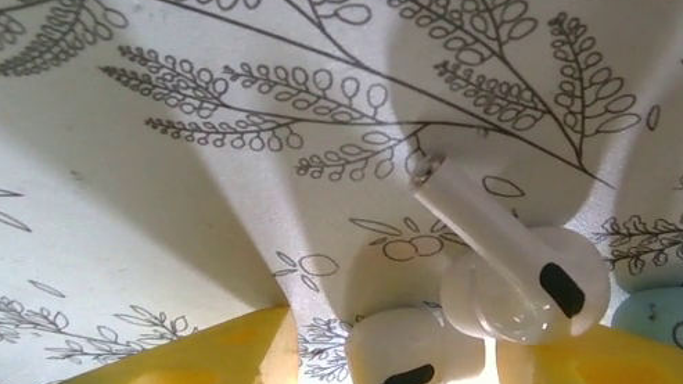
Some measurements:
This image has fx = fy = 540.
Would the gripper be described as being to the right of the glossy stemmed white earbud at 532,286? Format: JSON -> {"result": false}
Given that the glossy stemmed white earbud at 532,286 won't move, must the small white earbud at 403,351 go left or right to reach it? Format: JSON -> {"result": "right"}
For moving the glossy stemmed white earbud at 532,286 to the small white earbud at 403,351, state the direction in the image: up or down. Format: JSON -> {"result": "down"}
